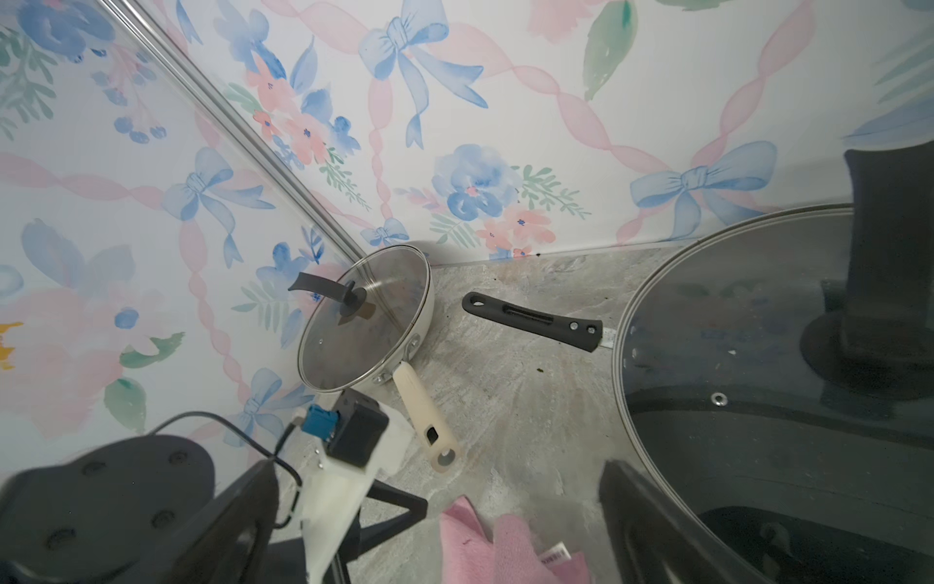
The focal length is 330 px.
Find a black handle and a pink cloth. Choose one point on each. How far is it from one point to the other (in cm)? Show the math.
Black handle: at (579, 333), depth ≈ 36.2 cm
Pink cloth: at (478, 562), depth ≈ 35.5 cm
Gap across the image ≈ 25.8 cm
Depth gap = 36.2 − 35.5 = 0.7 cm
Straight-line distance = √(gap across the image² + depth gap²) = √(25.8² + 0.7²) = 25.8 cm
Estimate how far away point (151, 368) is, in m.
0.540
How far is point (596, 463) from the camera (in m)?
0.359
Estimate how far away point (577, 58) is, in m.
0.371
